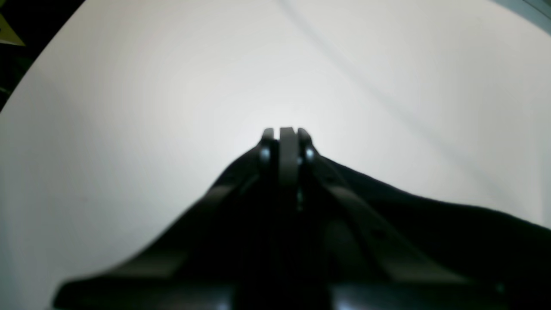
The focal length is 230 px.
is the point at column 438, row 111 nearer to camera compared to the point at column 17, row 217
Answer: No
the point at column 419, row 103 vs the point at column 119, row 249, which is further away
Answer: point at column 419, row 103
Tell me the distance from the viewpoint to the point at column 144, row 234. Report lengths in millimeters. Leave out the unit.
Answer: 205
